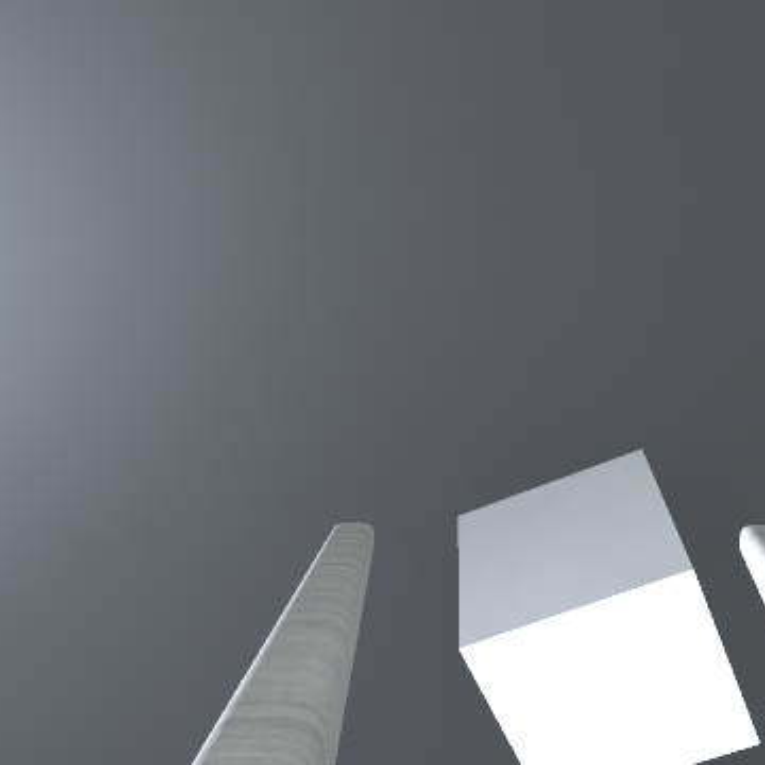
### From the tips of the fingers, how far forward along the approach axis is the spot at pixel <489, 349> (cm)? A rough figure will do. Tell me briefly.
5 centimeters.

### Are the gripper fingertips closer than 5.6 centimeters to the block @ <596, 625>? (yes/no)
yes

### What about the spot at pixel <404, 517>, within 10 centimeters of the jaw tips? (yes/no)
yes

